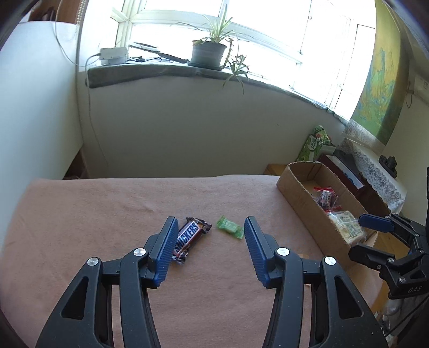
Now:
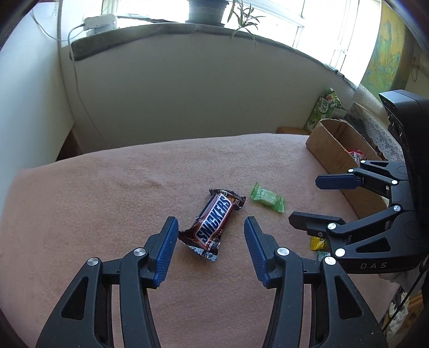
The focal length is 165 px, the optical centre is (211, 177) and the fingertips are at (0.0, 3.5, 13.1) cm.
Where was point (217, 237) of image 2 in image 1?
[186, 249]
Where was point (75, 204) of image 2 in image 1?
[87, 215]
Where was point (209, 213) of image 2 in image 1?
[182, 233]
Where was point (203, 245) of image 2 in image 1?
[176, 254]
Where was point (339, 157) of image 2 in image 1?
[301, 196]
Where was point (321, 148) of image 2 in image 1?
[288, 188]
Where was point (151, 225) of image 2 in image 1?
[143, 237]
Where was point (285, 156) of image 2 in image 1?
[253, 195]
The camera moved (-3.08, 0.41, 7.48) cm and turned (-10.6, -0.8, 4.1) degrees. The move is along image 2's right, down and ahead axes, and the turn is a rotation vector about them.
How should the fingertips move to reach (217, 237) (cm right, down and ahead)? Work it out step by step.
In image 1: (186, 249)
Lens distortion: too large to triangulate
Depth by eye ~ 14.6 cm
Right of the camera ~ 0.5 cm
Down from the camera ~ 5.6 cm
Offset = (right, down, depth) - fingertips = (0.5, 5.6, 14.6) - (0.0, 3.5, 13.1) = (0.5, 2.1, 1.5) cm
Between the fingers? no
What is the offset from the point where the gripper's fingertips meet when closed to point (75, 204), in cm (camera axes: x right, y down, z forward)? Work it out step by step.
In image 1: (87, 215)
Lens distortion: too large to triangulate
Depth by eye ~ 14.9 cm
Right of the camera ~ -16.7 cm
Down from the camera ~ 3.3 cm
Offset = (right, down, depth) - fingertips = (-16.7, 3.3, 14.9) - (0.0, 3.5, 13.1) = (-16.7, -0.2, 1.8) cm
Between the fingers? no
